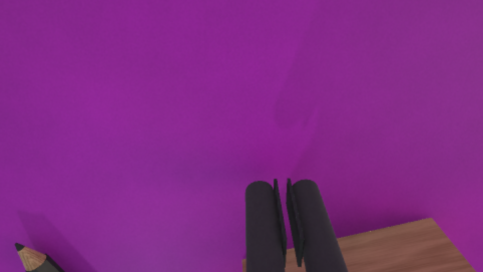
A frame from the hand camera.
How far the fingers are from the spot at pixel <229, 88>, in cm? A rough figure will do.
4 cm
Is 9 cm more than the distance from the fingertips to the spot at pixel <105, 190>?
yes
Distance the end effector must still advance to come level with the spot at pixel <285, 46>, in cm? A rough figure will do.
1 cm
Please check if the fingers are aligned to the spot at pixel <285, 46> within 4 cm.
no
